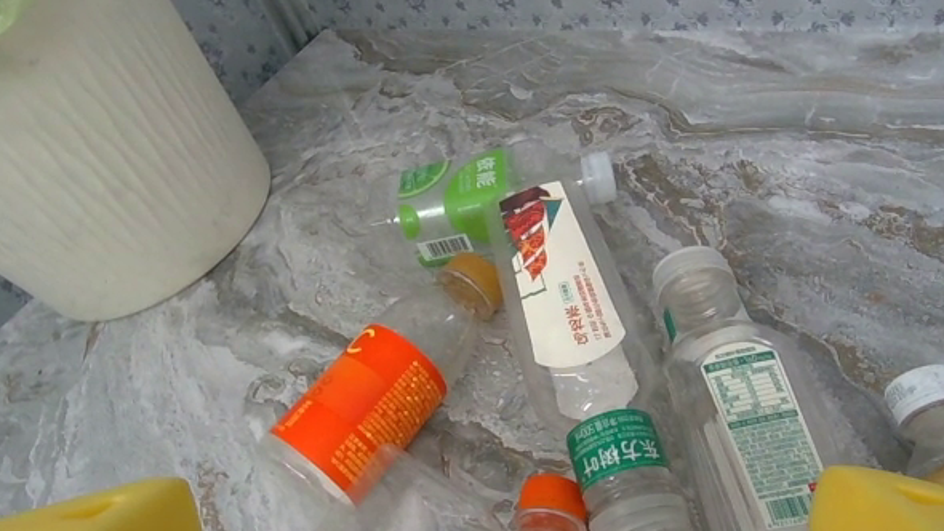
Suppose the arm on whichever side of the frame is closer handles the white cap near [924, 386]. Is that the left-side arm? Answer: no
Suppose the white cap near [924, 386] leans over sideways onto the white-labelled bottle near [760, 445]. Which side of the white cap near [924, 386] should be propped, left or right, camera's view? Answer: left
